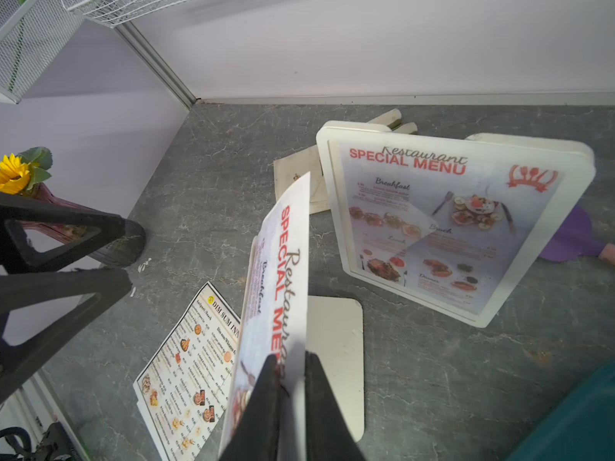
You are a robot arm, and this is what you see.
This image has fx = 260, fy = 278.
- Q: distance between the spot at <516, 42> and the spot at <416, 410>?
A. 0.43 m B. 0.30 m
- A. 0.43 m
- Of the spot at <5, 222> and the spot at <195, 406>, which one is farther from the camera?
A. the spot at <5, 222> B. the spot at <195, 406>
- B. the spot at <195, 406>
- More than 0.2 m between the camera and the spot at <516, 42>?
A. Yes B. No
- A. Yes
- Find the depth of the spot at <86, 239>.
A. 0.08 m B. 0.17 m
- B. 0.17 m
